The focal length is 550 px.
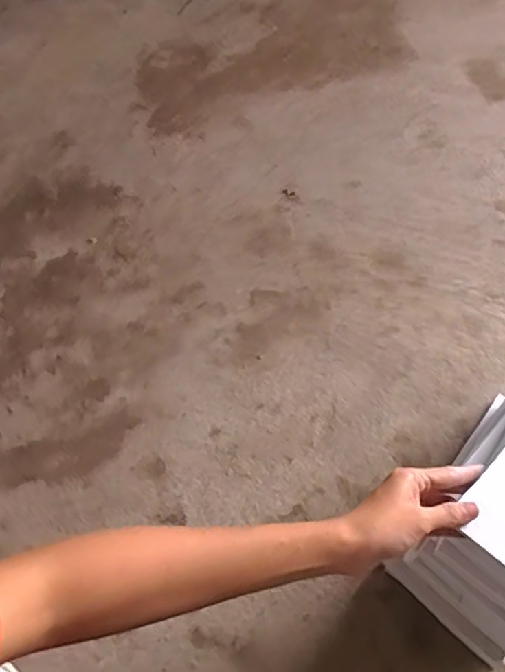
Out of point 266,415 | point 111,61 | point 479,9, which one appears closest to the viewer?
point 266,415

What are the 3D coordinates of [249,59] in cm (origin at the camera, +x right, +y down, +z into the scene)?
(-0.6, -59.0, 115.5)

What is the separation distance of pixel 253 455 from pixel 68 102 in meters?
0.81

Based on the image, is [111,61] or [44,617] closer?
[44,617]

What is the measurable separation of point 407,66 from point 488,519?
40.01 inches

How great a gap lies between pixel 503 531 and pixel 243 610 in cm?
32.9

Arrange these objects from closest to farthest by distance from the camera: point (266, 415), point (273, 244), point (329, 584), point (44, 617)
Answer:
point (44, 617), point (329, 584), point (266, 415), point (273, 244)

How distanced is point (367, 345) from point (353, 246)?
0.19 metres

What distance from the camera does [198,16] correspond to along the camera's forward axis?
1252 mm

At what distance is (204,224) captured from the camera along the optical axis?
0.93m

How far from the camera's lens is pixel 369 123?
104.7cm

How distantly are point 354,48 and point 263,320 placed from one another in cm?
73.0

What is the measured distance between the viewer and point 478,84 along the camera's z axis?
111.2 cm

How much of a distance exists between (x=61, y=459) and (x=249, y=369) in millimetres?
273

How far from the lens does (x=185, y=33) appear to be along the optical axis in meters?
1.22

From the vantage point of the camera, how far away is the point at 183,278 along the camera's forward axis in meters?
0.86

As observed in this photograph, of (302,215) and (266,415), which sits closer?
(266,415)

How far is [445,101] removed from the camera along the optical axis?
1.08 metres

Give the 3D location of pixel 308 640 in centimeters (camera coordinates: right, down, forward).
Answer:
(6.2, 33.3, 61.1)

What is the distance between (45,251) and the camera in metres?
0.89

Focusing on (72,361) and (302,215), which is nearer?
(72,361)

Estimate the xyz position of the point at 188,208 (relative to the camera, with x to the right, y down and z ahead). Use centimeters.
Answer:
(-10.9, -22.1, 94.5)

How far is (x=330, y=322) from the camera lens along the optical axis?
2.677 ft
